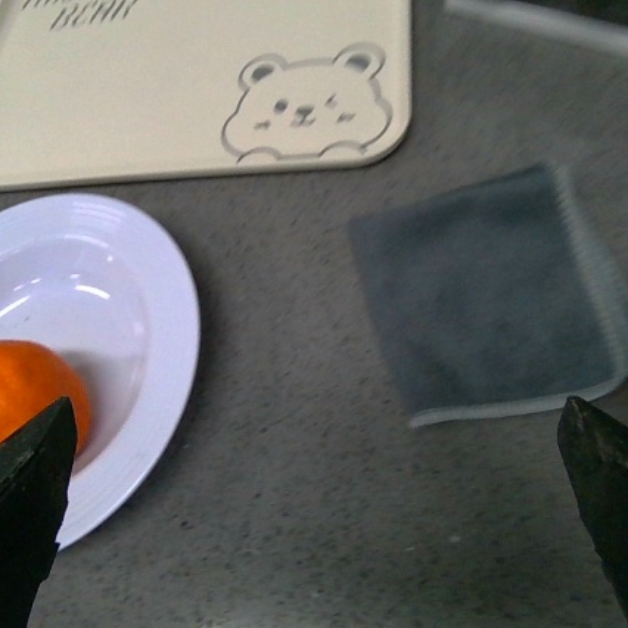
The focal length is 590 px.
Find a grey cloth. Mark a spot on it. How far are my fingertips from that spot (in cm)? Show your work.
Where the fingertips would meet: at (303, 413), depth ≈ 10.0 cm
Grey cloth: at (503, 310), depth ≈ 29.5 cm
Forward = object depth - fingertip depth = 29.5 - 10.0 = 19.5 cm
Right of the fingertips ≈ 11.6 cm
Down from the fingertips ≈ -0.8 cm
Total distance = sqrt(forward^2 + right^2 + down^2) = sqrt(19.5^2 + 11.6^2 + (-0.8)^2) = 22.7 cm
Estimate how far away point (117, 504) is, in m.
0.278
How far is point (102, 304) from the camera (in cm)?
37.0
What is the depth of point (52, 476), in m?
0.090
